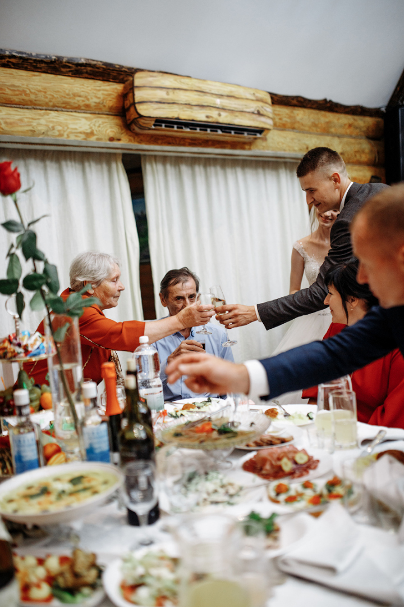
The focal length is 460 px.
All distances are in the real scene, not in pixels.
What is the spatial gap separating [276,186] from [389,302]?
381 cm

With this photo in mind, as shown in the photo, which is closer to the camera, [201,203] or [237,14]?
[237,14]

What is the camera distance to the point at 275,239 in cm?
471

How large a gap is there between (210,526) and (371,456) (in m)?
0.58

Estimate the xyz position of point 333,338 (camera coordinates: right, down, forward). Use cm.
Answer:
(40, 11, 139)

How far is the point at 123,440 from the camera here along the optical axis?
3.66 feet

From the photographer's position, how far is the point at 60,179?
12.0 ft

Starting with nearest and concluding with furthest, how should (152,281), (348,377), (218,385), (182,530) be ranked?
(182,530) < (218,385) < (348,377) < (152,281)

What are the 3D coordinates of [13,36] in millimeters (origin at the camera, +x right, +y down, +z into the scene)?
(-1258, -1779, 3078)

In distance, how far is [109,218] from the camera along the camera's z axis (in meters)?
3.85

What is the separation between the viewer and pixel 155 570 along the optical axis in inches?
32.1

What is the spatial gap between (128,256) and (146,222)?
1.30 ft

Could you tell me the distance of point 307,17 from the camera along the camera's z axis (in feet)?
12.8

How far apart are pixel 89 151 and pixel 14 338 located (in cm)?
256

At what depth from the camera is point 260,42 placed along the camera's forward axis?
3.90 meters

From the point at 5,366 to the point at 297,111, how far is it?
377cm

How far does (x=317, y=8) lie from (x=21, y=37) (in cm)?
244

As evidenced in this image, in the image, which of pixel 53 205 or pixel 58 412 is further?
pixel 53 205

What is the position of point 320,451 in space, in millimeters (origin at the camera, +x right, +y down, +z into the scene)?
(337, 418, 1309)

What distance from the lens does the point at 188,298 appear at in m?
3.04

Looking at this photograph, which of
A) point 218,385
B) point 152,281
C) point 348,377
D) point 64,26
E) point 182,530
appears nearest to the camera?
point 182,530

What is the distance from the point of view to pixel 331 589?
779 mm

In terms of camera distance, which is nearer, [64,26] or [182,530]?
[182,530]
